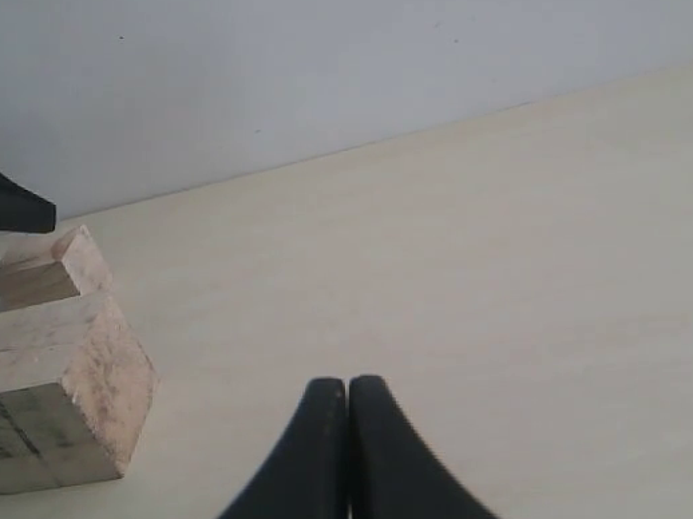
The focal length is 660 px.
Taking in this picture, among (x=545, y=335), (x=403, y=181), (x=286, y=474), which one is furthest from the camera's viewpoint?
(x=403, y=181)

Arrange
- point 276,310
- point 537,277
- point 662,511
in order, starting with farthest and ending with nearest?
point 276,310
point 537,277
point 662,511

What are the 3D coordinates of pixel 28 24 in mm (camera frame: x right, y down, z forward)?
(-280, -207, 578)

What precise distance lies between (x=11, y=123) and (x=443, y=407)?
0.504m

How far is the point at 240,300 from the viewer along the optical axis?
1.645 ft

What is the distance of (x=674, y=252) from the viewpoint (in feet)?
1.407

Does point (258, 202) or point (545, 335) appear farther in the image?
point (258, 202)

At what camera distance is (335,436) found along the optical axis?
0.095 m

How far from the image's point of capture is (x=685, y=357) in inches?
14.07

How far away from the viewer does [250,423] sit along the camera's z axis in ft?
1.292

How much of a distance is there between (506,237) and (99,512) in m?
0.319

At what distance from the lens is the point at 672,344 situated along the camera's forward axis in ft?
1.202

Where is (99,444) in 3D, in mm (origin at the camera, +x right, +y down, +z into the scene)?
(-136, 102, 368)

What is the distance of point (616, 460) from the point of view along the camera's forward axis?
31.7 cm

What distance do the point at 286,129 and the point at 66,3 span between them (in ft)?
0.732

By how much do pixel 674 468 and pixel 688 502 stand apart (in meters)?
0.017

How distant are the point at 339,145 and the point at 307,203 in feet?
0.324

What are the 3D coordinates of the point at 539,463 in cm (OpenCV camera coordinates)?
(9.3, 9.8, 32.5)

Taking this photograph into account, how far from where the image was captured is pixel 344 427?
0.322 ft

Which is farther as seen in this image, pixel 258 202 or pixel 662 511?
pixel 258 202

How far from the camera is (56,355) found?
0.362 m

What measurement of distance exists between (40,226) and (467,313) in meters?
0.313

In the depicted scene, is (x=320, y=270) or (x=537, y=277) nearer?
(x=537, y=277)
